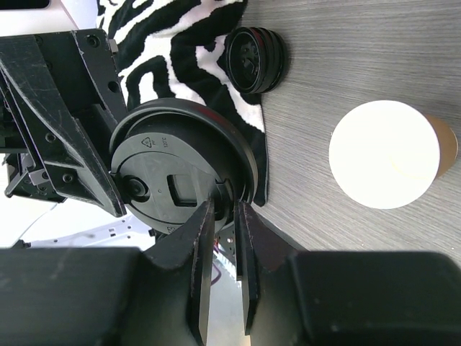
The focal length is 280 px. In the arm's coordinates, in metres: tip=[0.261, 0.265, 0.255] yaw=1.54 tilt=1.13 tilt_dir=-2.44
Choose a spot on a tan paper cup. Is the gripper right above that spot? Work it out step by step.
Tan paper cup: pixel (390, 151)
Where the gripper would land: (375, 181)
Gap right in the image ≈ 0.011 m
Gap up in the image ≈ 0.026 m
Image right, in the arm's axes = (cos(yaw), sin(yaw)) = (cos(1.54), sin(1.54)) = (0.031, 1.000)
Image up, in the arm's axes = (-sin(yaw), cos(yaw)) = (-1.000, 0.031)
Move = gap right × image right + gap up × image up = 0.011 × (0.031, 1.000) + 0.026 × (-1.000, 0.031) = (-0.026, 0.012) m
Goal = tip + move = (0.261, 0.265) + (-0.026, 0.012) = (0.235, 0.277) m
Length of the move = √((-0.026)² + 0.012²) = 0.029 m
Lined up (within 0.02 m)? 0.029 ≥ 0.02, so no
